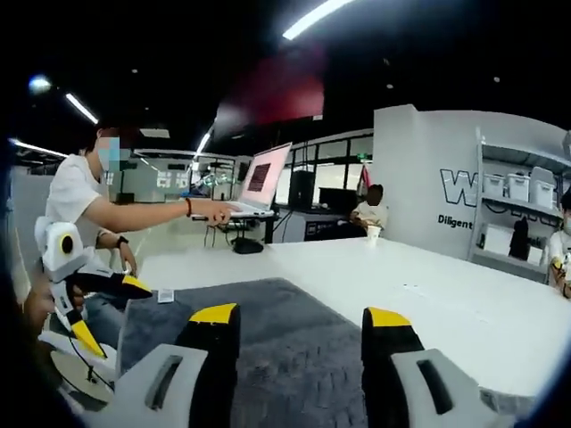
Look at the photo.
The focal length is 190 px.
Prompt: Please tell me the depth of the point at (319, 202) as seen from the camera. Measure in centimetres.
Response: It's 407.2 centimetres away.

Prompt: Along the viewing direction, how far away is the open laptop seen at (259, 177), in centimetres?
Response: It's roughly 73.3 centimetres from the lens.

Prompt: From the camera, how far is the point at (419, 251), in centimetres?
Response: 82.3 centimetres, roughly.

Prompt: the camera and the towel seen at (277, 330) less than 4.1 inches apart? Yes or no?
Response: No

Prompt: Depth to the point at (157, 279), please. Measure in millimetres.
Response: Maybe 306 millimetres.

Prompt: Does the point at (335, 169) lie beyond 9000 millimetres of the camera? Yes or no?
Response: No

